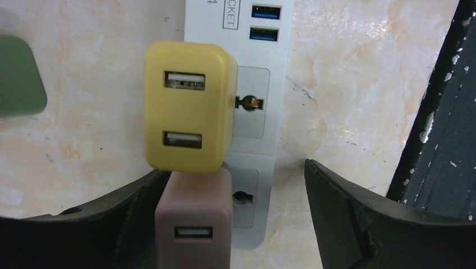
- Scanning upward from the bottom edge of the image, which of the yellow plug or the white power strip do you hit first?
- the yellow plug
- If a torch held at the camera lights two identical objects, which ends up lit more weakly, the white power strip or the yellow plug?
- the white power strip
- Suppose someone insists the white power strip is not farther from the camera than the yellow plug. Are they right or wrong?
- wrong
